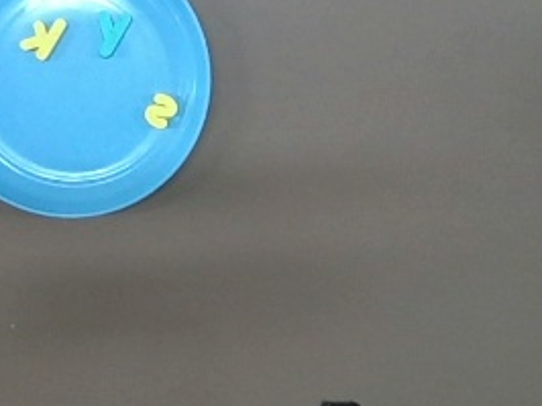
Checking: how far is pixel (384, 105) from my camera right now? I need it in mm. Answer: 593 mm
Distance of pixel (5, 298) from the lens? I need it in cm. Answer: 58 cm
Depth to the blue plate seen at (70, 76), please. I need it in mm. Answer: 546 mm
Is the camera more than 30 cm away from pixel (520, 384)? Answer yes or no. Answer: Yes
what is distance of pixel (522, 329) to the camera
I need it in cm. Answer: 65 cm
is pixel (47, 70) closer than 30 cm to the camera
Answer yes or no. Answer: No
